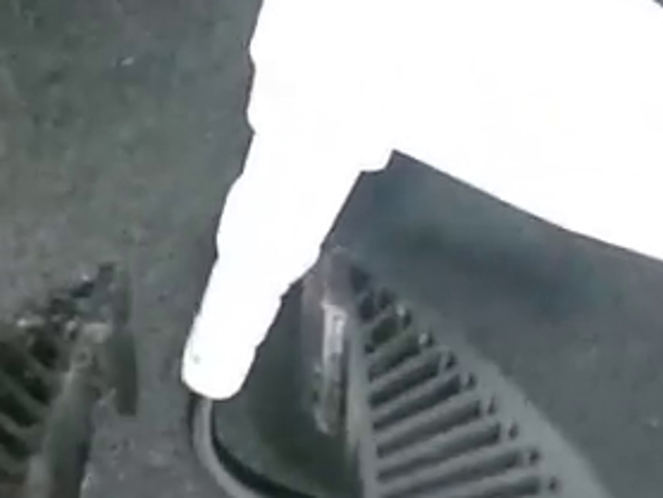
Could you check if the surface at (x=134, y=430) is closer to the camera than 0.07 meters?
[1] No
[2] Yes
[1]
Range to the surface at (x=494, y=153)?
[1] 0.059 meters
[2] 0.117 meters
[2]
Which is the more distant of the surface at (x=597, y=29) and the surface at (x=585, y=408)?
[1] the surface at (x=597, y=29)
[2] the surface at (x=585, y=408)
[2]
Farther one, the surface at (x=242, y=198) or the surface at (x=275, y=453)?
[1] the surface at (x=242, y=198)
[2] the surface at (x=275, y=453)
[2]
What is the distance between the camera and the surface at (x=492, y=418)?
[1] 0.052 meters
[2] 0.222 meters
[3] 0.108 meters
[3]
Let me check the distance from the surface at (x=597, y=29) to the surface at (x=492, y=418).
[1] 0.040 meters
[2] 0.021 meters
[1]
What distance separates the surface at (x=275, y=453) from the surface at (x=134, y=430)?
0.020 meters
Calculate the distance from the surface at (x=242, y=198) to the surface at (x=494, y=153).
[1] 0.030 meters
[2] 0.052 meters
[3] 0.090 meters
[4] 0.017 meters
[1]
